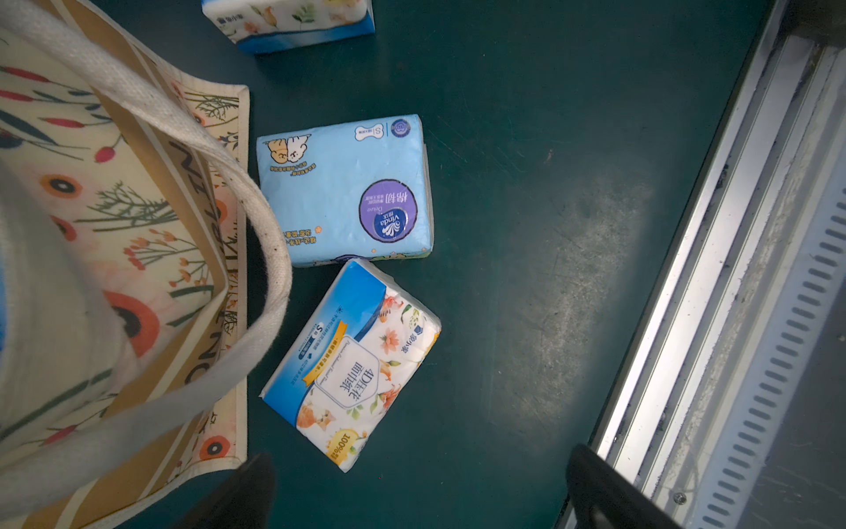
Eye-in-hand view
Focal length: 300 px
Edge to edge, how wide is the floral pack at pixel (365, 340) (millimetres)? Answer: Best guess: 84 millimetres.
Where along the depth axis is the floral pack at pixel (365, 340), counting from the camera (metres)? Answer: That's 0.215 metres.
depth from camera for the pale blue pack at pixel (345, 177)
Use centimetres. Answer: I'd estimate 23.3 centimetres.
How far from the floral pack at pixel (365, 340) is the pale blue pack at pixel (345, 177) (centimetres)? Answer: Around 12.0 centimetres, point to point.
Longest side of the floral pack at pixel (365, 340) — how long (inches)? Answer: Maybe 4.9 inches.
